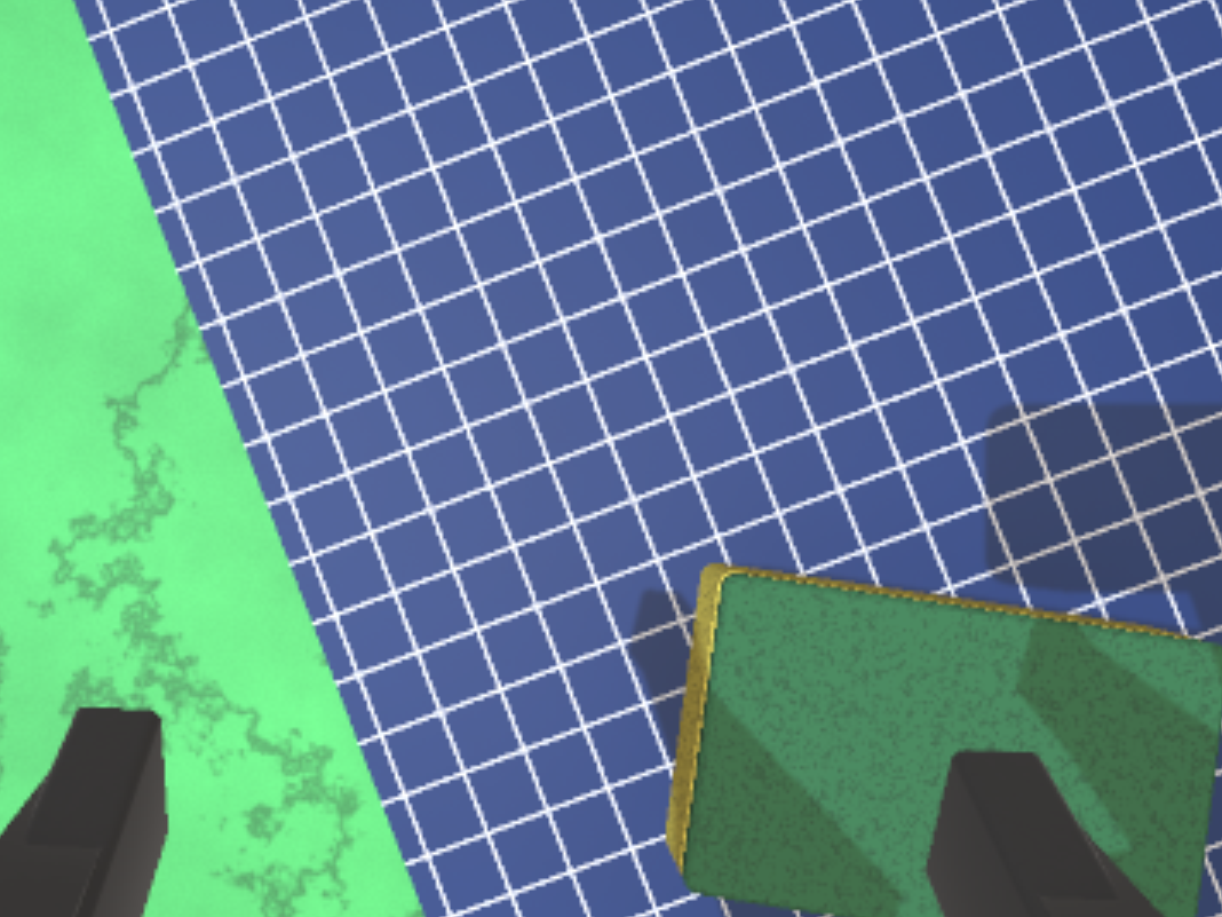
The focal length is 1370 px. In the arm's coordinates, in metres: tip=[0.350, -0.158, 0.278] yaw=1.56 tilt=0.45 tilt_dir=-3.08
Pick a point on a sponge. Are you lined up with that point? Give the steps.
Sponge: pixel (880, 716)
Where the gripper would land: (516, 593)
Offset right in the picture ≈ 0.072 m
Offset up in the picture ≈ -0.017 m
Picture right, in the arm's axes = (cos(yaw), sin(yaw)) = (cos(1.56), sin(1.56)) = (0.011, 1.000)
Picture up, in the arm's axes = (-sin(yaw), cos(yaw)) = (-1.000, 0.011)
Move = offset right × picture right + offset up × picture up = 0.072 × (0.011, 1.000) + (-0.017) × (-1.000, 0.011) = (0.018, 0.072) m
Goal = tip + move = (0.350, -0.158) + (0.018, 0.072) = (0.368, -0.086) m
Length of the move = √(0.018² + 0.072²) = 0.074 m
Lined up (within 0.02 m)? 0.074 ≥ 0.02, so no
